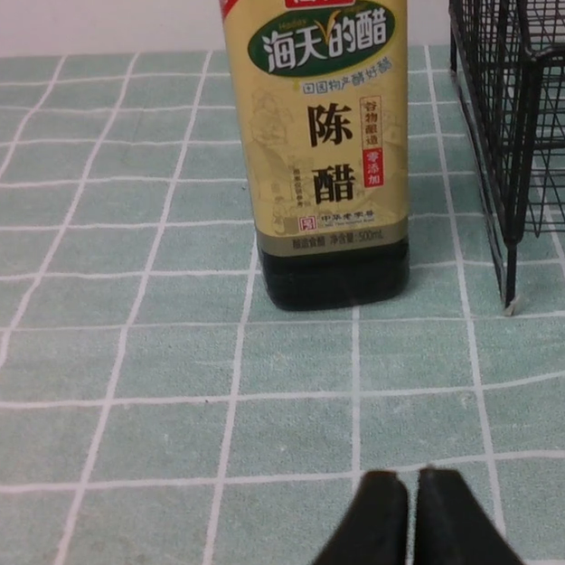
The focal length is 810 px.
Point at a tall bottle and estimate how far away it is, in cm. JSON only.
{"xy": [328, 154], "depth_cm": 31.7}
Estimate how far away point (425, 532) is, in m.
0.101
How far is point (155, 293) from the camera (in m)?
0.358
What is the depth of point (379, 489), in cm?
11.0
